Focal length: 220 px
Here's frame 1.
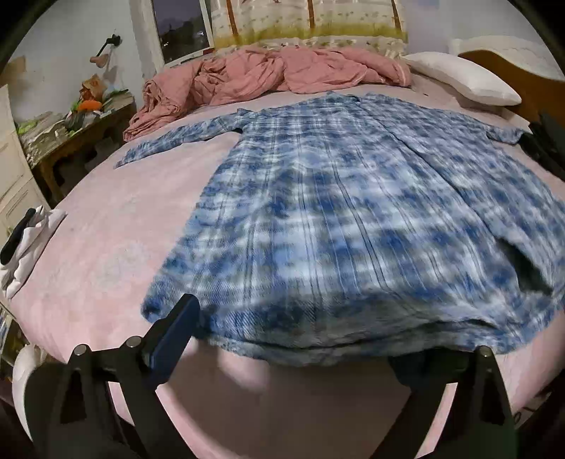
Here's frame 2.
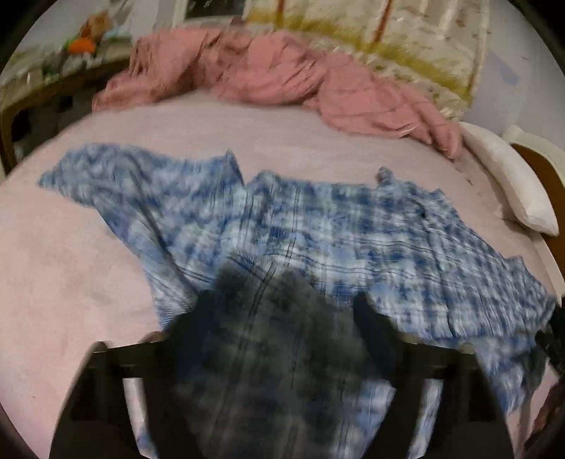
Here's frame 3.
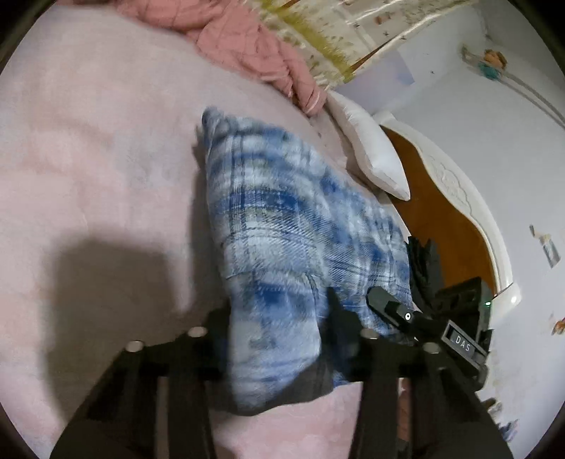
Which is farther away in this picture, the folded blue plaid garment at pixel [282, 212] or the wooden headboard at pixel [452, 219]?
the wooden headboard
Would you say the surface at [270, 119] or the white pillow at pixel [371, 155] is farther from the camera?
the white pillow at pixel [371, 155]
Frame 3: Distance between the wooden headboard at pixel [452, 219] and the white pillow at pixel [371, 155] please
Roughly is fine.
around 55 cm
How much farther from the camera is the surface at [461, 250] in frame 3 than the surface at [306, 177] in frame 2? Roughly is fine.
44 cm
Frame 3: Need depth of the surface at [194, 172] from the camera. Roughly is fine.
around 19 cm
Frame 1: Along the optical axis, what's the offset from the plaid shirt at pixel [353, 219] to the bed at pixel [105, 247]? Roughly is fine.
around 5 cm
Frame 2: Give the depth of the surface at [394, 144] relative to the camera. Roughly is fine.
around 62 cm
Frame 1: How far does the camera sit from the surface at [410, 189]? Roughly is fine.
around 18 cm
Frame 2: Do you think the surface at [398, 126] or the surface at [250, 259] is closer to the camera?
the surface at [250, 259]
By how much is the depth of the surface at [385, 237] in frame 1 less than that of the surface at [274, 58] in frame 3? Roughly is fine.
57 cm
